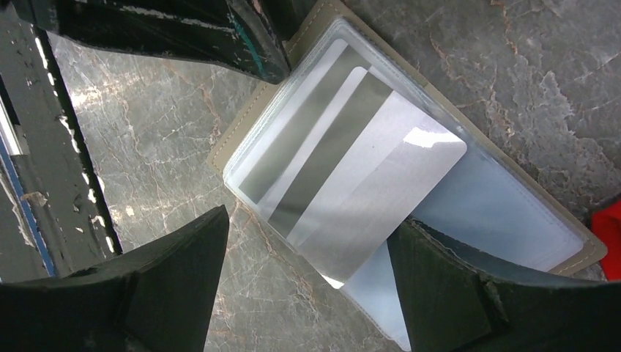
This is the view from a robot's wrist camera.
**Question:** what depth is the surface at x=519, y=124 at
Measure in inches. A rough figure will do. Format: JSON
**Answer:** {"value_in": 5}

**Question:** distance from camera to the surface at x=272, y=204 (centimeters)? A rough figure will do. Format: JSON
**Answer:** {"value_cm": 15}

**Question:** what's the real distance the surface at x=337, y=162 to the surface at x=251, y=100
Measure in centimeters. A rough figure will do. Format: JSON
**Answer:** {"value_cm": 6}

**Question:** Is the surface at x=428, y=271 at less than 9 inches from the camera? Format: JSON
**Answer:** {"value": true}

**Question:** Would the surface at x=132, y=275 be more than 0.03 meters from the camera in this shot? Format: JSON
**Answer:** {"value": true}

